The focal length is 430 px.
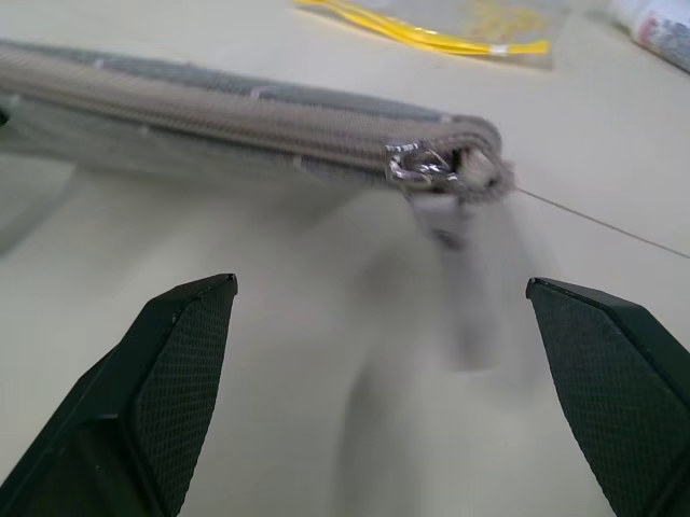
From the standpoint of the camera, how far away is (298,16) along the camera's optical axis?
14.23 inches

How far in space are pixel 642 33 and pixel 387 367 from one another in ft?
1.28

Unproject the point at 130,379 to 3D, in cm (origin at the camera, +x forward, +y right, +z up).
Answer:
(5.9, -2.9, -1.7)

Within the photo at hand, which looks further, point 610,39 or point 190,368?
point 610,39

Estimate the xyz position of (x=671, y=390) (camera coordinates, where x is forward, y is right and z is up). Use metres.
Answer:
(0.059, 0.046, -0.018)

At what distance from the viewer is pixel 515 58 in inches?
12.83

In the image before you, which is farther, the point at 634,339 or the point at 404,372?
the point at 404,372

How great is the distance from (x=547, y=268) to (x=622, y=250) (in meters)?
0.05

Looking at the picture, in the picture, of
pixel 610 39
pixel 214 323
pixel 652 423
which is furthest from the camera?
pixel 610 39

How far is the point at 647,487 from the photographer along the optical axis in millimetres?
62

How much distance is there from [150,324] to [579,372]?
0.255 feet

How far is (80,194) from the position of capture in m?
0.20

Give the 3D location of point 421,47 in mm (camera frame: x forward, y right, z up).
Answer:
(334, 64, 166)

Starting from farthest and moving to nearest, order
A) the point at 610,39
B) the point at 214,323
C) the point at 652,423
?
the point at 610,39
the point at 214,323
the point at 652,423

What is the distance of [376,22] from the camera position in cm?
35.4

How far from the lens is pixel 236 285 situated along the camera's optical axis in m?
0.10

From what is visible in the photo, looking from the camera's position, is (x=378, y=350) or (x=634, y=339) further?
(x=378, y=350)

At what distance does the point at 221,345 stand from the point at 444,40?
12.96 inches

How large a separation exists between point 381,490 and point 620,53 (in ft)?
1.25

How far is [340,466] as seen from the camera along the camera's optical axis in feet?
0.41

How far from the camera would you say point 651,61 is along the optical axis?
0.33 metres

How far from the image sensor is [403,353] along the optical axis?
14.9cm
